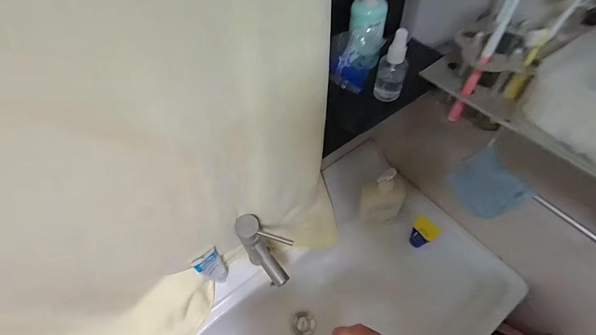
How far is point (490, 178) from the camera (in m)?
0.402
